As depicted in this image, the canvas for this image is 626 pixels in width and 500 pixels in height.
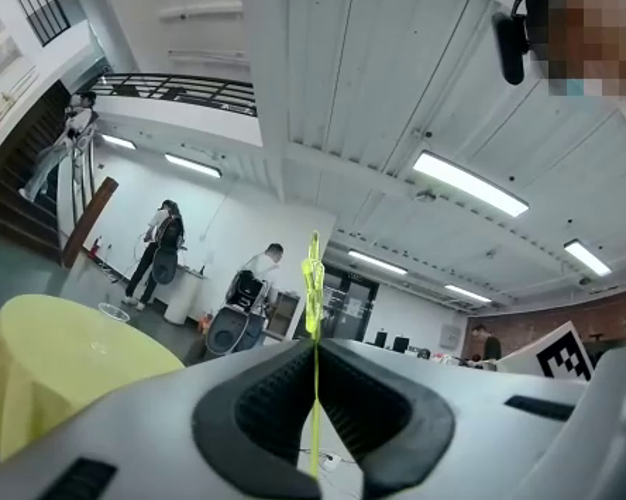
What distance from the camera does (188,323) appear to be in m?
2.719

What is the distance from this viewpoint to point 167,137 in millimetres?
2969

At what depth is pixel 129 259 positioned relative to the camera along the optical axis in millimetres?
2913

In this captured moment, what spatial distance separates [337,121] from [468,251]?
9.430ft

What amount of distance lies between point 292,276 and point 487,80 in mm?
3058

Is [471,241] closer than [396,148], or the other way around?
[396,148]

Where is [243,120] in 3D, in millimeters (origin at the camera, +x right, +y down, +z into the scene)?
(-879, -1620, 2328)

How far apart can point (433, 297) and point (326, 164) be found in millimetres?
4504

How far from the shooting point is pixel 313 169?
264.0 cm

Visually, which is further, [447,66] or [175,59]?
[175,59]

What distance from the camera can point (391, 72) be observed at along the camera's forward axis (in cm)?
123.3

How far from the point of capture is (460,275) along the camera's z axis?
387.9 centimetres

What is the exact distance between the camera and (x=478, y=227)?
2.241 metres

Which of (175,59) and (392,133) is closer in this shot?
(392,133)

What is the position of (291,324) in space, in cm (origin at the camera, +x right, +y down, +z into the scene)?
(-29.1, 100.4, 278.0)

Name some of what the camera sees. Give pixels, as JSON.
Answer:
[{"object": "stick", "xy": [313, 286]}, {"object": "cup", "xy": [116, 313]}]

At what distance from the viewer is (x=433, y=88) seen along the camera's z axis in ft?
3.984

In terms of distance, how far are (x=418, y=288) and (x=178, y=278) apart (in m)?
4.998
